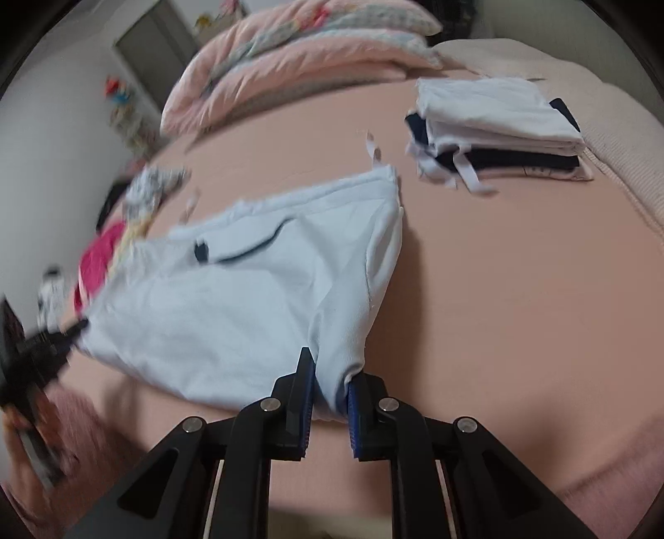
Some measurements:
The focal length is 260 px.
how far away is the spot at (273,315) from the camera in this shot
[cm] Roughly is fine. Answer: ~19 centimetres.
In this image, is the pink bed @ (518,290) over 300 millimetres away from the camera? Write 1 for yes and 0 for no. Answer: 0
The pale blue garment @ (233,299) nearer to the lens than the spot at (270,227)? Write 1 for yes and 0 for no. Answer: 1
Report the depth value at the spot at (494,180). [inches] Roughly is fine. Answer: ~9 inches.
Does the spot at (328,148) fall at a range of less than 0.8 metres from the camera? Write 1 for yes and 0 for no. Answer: 1
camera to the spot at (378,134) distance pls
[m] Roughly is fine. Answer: ~0.34 metres.
